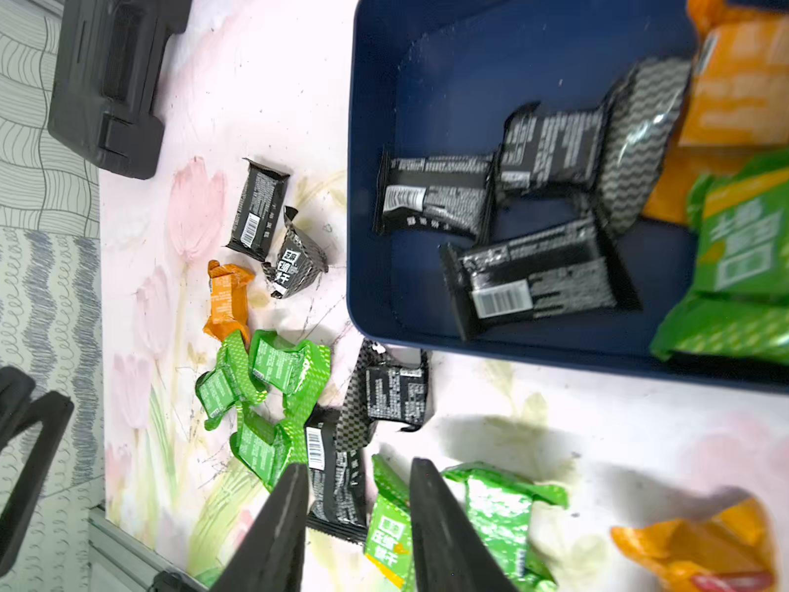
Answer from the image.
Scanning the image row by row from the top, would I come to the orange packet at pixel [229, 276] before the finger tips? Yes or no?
yes
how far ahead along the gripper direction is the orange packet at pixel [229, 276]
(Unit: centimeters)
21.6
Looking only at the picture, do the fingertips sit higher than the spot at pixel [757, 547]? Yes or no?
yes
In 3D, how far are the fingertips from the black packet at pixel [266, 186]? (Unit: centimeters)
24.4
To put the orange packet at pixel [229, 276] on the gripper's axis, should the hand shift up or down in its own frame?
down
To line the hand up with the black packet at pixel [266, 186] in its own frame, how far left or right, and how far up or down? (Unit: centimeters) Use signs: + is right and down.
-7.9, -3.6
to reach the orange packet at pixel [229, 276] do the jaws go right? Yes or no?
no
